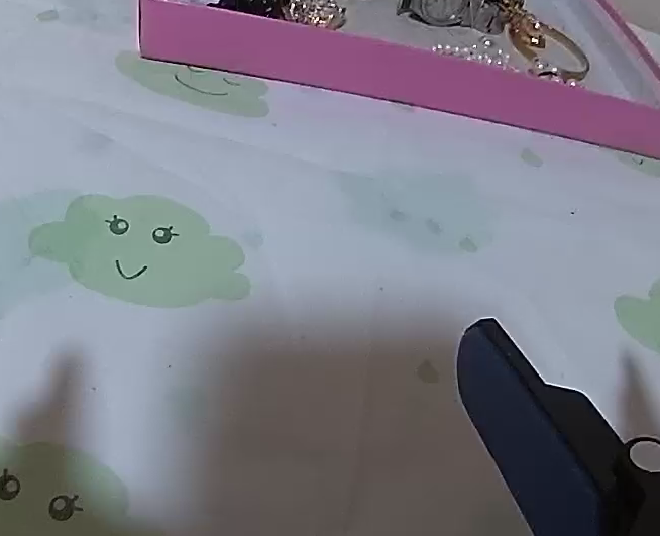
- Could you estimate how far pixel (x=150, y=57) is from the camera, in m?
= 0.251
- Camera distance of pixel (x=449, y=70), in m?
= 0.264
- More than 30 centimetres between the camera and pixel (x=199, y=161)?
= no
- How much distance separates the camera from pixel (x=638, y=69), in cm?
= 34.7
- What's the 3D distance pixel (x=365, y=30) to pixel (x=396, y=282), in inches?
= 6.7
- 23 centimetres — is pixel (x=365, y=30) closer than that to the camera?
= no
